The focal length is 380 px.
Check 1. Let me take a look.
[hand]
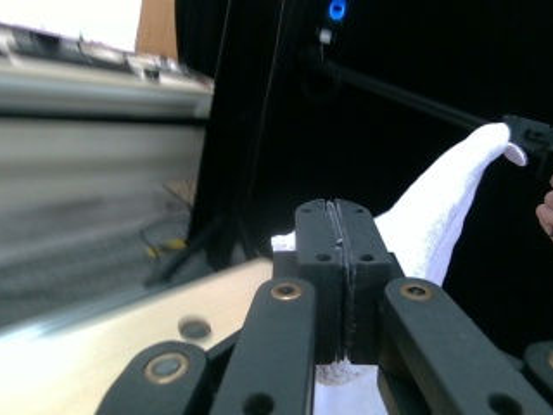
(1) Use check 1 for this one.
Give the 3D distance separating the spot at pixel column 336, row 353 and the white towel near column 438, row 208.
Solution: The spot at pixel column 336, row 353 and the white towel near column 438, row 208 sit about 3.6 in from each other.
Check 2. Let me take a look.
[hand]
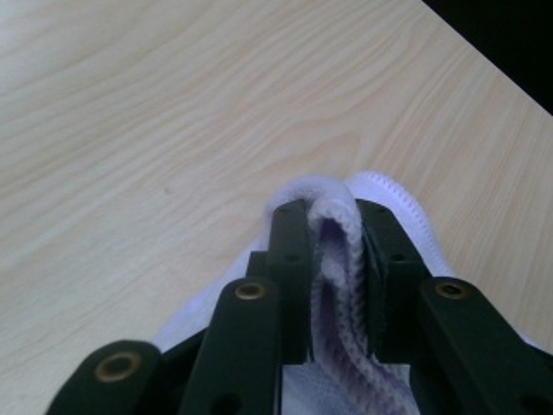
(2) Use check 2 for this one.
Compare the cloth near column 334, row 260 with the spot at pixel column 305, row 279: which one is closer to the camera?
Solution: Of the spot at pixel column 305, row 279 and the cloth near column 334, row 260, the one nearer the lens is the spot at pixel column 305, row 279.
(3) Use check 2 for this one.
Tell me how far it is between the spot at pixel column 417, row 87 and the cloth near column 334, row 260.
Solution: Measured point to point, the spot at pixel column 417, row 87 and the cloth near column 334, row 260 are 8.3 in apart.
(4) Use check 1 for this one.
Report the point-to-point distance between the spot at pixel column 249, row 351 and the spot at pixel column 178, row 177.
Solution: Measured in 3D, the distance from the spot at pixel column 249, row 351 to the spot at pixel column 178, row 177 is 76.3 in.
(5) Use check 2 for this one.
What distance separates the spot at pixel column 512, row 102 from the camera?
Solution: The spot at pixel column 512, row 102 sits 11.9 in from the camera.
